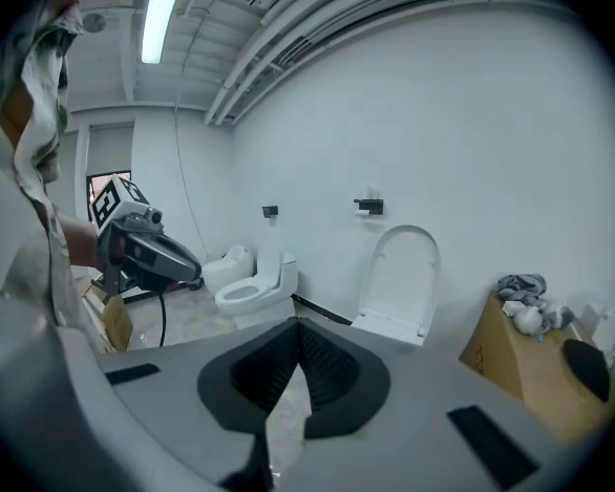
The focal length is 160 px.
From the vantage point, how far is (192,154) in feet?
6.096

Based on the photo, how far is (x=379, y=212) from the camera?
1.030m

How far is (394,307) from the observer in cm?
82.6

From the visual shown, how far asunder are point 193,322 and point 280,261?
3.943ft

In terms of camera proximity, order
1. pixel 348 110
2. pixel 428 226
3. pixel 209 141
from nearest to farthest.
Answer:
pixel 428 226 < pixel 348 110 < pixel 209 141

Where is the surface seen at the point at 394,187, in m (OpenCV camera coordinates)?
(0.565, -0.377, 0.935)

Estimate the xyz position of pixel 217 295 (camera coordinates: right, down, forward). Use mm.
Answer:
(-747, 419, 1192)

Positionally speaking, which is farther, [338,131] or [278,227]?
[278,227]

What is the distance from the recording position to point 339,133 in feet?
3.540

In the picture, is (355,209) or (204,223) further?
(204,223)

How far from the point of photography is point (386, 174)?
3.100 ft

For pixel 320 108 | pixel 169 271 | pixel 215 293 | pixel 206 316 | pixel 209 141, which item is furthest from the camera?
pixel 209 141

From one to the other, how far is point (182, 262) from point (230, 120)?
2.907 m

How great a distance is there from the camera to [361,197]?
1.061m

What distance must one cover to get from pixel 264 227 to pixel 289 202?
1.893 feet

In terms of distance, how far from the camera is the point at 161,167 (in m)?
1.590

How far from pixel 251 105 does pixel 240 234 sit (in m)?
1.983

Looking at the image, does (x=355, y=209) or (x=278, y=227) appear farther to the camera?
(x=278, y=227)

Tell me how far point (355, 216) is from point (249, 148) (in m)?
1.816

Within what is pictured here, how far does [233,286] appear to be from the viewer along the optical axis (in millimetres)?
1369

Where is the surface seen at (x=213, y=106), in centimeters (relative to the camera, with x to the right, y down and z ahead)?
(-123.1, -186.9, 148.9)

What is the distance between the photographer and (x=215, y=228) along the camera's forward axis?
92.01 inches

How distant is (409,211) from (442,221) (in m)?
0.208
